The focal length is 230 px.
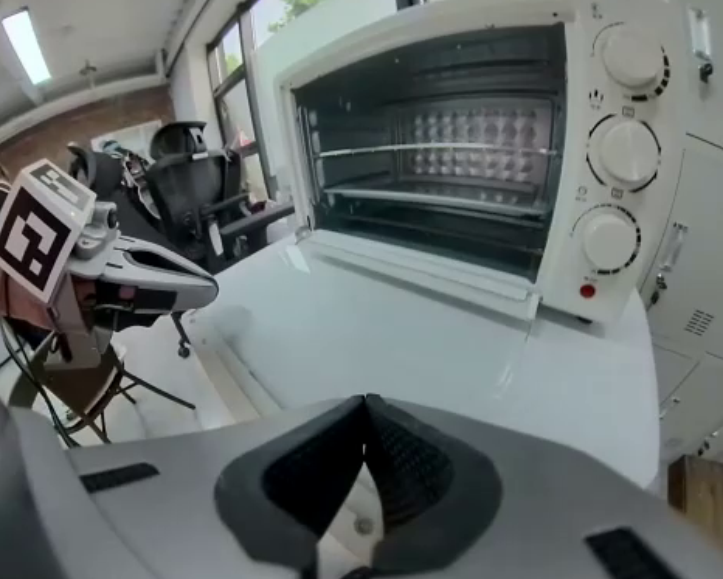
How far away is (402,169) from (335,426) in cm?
49.1

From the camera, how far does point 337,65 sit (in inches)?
7.68

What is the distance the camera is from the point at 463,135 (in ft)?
1.136

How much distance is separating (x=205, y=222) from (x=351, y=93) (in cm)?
106.2

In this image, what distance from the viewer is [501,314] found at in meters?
0.213

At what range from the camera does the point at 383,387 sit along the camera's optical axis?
0.569 ft

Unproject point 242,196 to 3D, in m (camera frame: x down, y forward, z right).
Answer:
(-0.445, 1.017, -0.575)

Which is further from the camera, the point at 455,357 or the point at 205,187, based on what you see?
the point at 205,187

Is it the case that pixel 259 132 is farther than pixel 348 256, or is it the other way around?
pixel 259 132

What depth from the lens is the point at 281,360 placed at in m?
0.207

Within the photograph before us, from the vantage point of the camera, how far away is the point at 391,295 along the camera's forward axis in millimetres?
266

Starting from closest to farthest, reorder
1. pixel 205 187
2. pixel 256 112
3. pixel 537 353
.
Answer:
pixel 537 353
pixel 205 187
pixel 256 112

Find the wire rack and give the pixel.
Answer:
(439, 197)

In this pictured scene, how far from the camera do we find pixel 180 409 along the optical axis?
852 millimetres

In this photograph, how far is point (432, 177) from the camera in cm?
42.1

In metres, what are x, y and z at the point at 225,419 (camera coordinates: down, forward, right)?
(0.533, 0.818, -0.553)

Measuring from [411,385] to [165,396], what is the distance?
1074mm

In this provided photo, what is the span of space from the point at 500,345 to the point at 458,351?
3.9 cm
